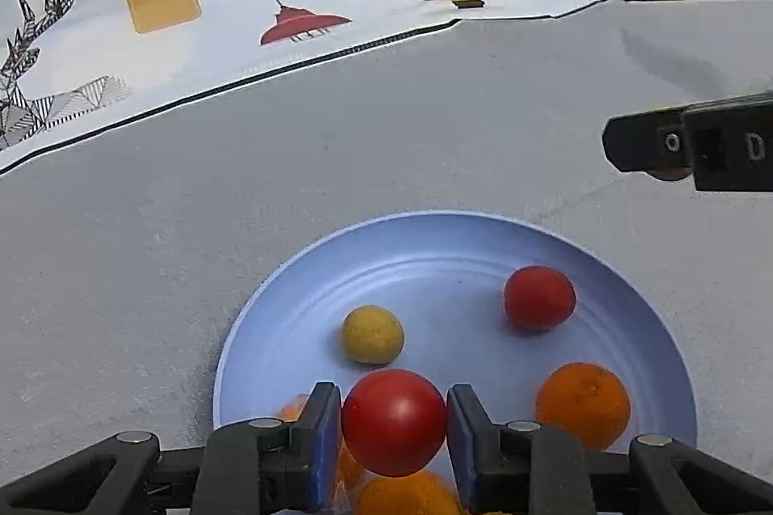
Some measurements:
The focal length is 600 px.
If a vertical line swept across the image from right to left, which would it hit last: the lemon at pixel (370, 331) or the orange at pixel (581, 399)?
the lemon

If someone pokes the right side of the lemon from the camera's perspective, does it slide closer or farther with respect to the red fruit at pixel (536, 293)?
farther

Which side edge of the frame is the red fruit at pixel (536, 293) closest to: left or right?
right

